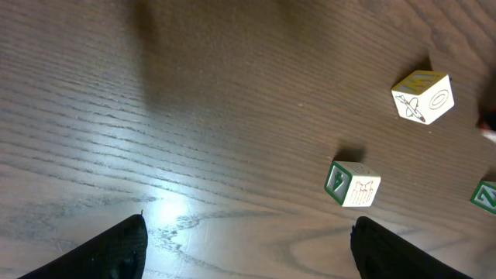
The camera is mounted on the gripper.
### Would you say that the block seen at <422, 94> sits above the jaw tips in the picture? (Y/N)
Y

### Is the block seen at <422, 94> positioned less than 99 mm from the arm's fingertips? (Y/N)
N

